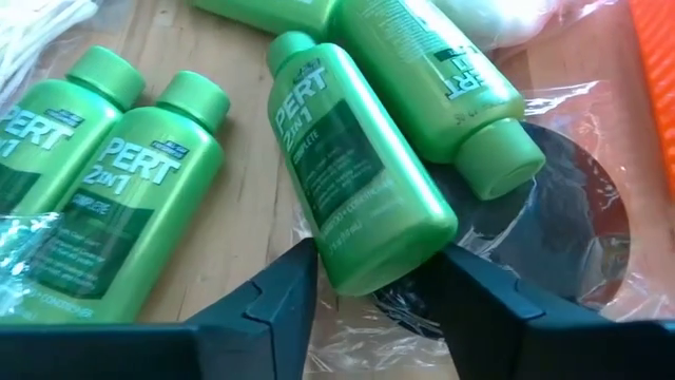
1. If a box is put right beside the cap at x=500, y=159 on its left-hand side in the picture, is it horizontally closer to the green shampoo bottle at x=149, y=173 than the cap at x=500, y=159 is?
yes
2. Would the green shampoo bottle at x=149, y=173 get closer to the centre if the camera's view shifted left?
yes
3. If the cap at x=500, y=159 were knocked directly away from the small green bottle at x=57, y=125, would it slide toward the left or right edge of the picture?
right
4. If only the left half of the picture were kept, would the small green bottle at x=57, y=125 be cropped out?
no
